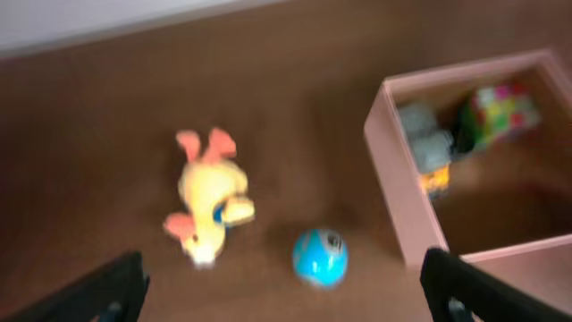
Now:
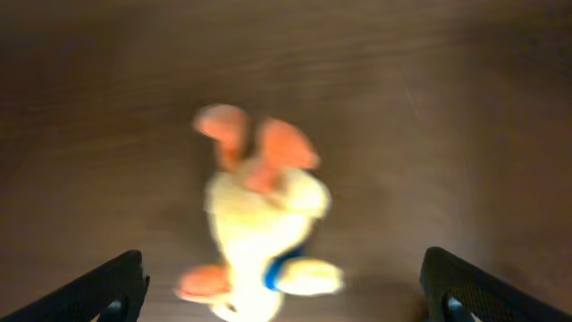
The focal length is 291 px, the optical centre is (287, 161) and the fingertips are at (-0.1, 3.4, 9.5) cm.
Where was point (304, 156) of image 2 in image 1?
[232, 148]
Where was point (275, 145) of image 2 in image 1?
[217, 141]
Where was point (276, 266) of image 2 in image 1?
[220, 207]
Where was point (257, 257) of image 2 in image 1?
[209, 202]
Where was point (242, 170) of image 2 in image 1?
[200, 158]
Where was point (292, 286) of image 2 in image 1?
[230, 215]
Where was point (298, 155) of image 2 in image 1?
[229, 146]
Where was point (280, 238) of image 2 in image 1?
[221, 189]
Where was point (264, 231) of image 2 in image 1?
[213, 185]
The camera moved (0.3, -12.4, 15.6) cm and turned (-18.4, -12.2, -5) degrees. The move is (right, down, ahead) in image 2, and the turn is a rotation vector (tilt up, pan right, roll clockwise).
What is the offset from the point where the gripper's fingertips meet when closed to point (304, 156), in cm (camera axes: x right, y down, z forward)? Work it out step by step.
Match in image 1: (232, 148)
Lens distortion: small
Corrected for the turn = (232, 148) rotated by (18.4, 12.2, 5) degrees = (299, 48)
Disparity in y = 48 − 156 = -108 px
Pixels from centre = 48 − 161 = -113 px
Depth = (focal length × move down − pixels from centre × move ahead) / disparity = (291 × (-12.4) − (-113) × 15.6) / (-108) = (-3608.4 − (-1762.8)) / (-108) = -1845.6 / (-108) = 17.1 cm
Right of the camera = (x − centre x) × depth / focal length = (304 − 287) × 17.1 / 291 = 1.0 cm
Down from the camera = (y − centre y) × depth / focal length = (156 − 161) × 17.1 / 291 = -0.3 cm
Offset = (right, down, depth) − fingertips = (1.0, -0.3, 17.1) − (-0.1, 3.4, 9.5) = (1.1, -3.7, 7.6) cm
Between the fingers? no
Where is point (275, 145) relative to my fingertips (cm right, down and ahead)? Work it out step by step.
Match in image 1: (217, 141)
Lens distortion: small
Corrected for the turn = (217, 141) rotated by (18.4, 12.2, 5) degrees = (284, 39)
Disparity in y = 39 − 145 = -106 px
Pixels from centre = 39 − 161 = -122 px
Depth = (focal length × move down − pixels from centre × move ahead) / disparity = (291 × (-12.4) − (-122) × 15.6) / (-106) = (-3608.4 − (-1903.2)) / (-106) = -1705.2 / (-106) = 16.1 cm
Right of the camera = (x − centre x) × depth / focal length = (275 − 287) × 16.1 / 291 = -0.7 cm
Down from the camera = (y − centre y) × depth / focal length = (145 − 161) × 16.1 / 291 = -0.9 cm
Offset = (right, down, depth) − fingertips = (-0.7, -0.9, 16.1) − (-0.1, 3.4, 9.5) = (-0.6, -4.3, 6.6) cm
Between the fingers? no
